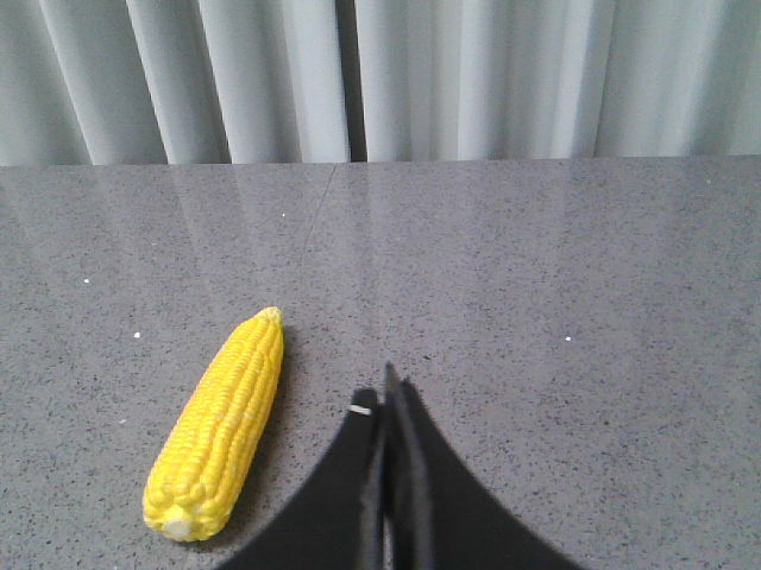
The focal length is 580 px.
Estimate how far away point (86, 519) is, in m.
0.331
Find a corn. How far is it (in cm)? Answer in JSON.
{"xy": [202, 466], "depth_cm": 30.2}
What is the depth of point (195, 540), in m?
0.318
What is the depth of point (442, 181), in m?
0.679
